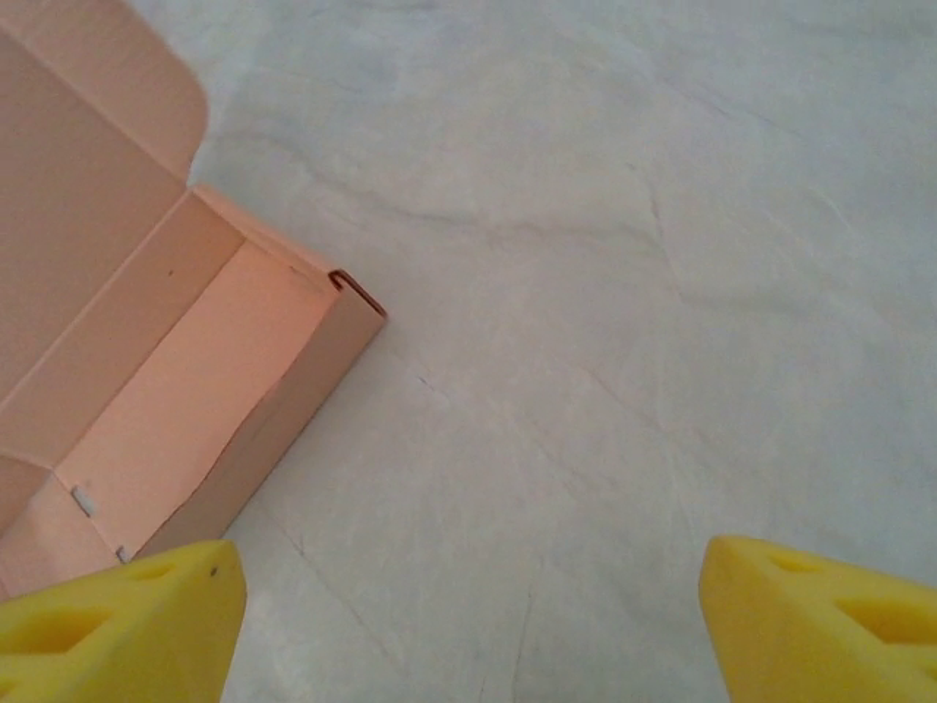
> Does the TCP fall short of the box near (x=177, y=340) after 90 millimeters along its heading? True or false?
true
> How far must I translate sideways so my jaws align with the box?
left 141 millimeters
